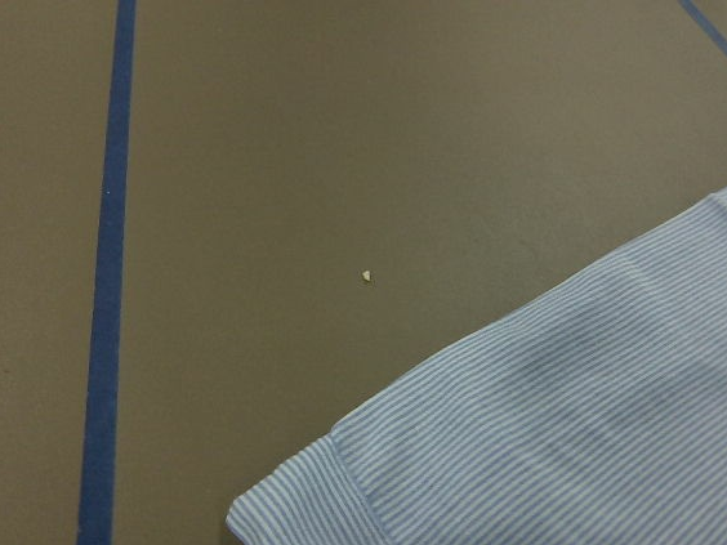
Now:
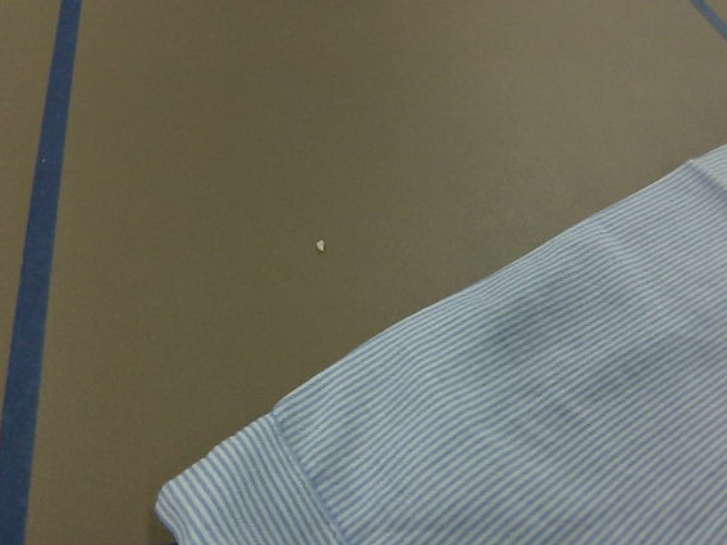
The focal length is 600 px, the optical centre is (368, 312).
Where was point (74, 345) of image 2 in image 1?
[146, 369]
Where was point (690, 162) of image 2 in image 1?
[711, 196]
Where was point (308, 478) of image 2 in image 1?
[364, 495]
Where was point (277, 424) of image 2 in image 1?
[335, 445]
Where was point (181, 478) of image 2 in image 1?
[250, 493]
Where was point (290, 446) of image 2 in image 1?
[347, 465]
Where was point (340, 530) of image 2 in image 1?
[395, 544]
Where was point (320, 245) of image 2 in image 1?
[366, 275]
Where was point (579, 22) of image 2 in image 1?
[603, 56]
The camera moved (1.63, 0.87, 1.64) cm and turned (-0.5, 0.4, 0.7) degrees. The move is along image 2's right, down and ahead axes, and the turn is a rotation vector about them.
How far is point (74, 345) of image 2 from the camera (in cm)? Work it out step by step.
Match in image 1: (146, 369)
Lens distortion: small
Without the rotation = (146, 369) rotated by (0.5, -0.4, -0.7) degrees = (142, 367)
Shift in x = 142 - 74 = 68 px
Pixels from centre = 142 - 368 = -226 px
Depth = (focal length * move right - pixels from centre * move ahead) / shift = (600 * 1.63 - (-226) * 1.64) / 68 = (978 - (-370.64)) / 68 = 1348.64 / 68 = 19.8 cm
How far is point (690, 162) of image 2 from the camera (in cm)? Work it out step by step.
Match in image 1: (711, 196)
Lens distortion: small
Without the rotation = (711, 196) rotated by (0.5, -0.4, -0.7) degrees = (705, 187)
Shift in y = 187 - 162 = 25 px
Pixels from centre = 187 - 312 = -125 px
Depth = (focal length * move down - pixels from centre * move ahead) / shift = (600 * 0.87 - (-125) * 1.64) / 25 = (522 - (-205)) / 25 = 727 / 25 = 29.1 cm
